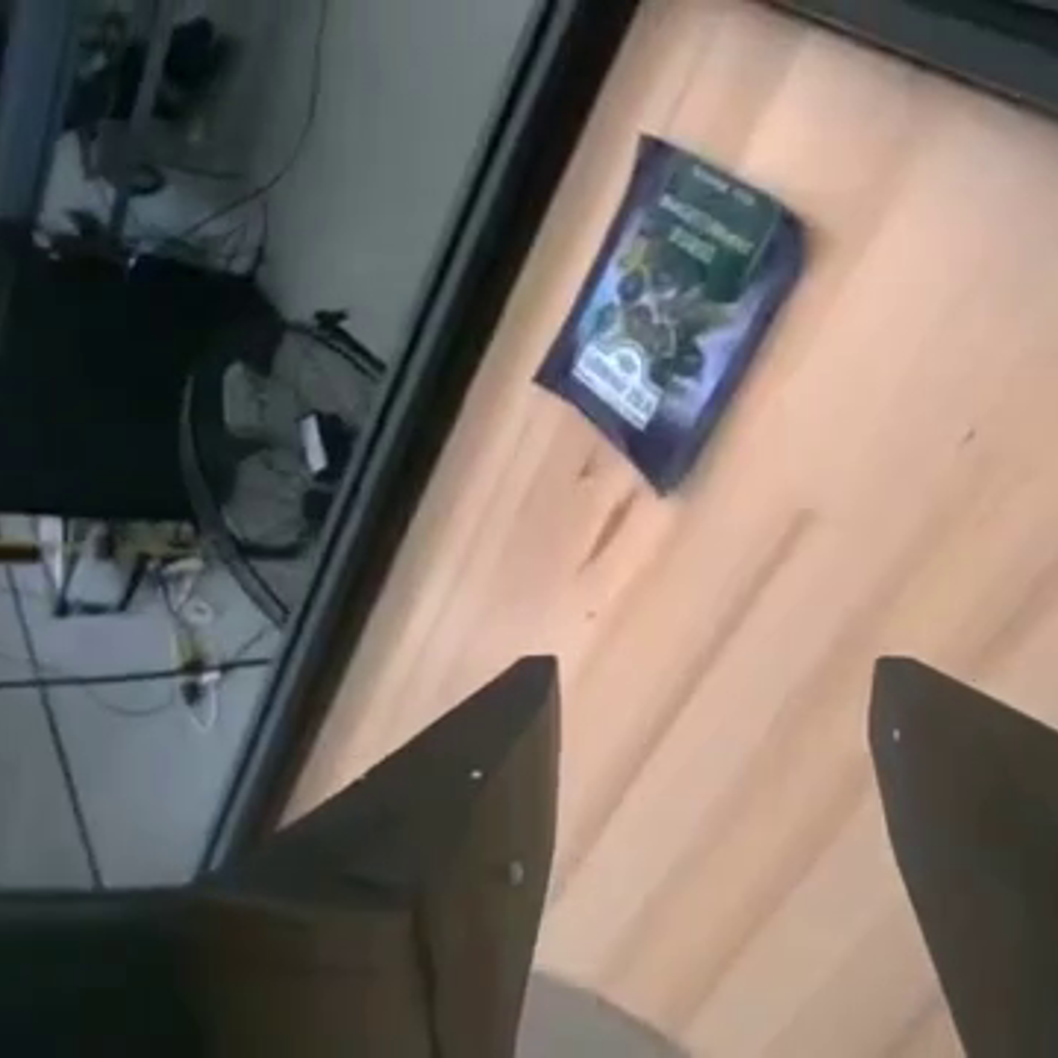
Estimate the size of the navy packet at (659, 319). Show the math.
Actual size ≈ 7.4 cm
Opposite edges: (600, 430), (737, 176)
Apparent size = √((737 − 600)² + (430 − 176)²) = 289 px
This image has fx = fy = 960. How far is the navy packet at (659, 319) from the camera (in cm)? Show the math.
Depth = focal length × actual size ÷ apparent size = 960 × 7.4 ÷ 289 = 24.6 cm
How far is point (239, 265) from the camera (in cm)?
226.1
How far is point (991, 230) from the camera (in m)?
0.190
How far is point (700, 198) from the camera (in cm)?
24.1
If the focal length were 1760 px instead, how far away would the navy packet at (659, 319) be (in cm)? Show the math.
Depth = focal length × actual size ÷ apparent size = 1760 × 7.4 ÷ 289 = 45.1 cm
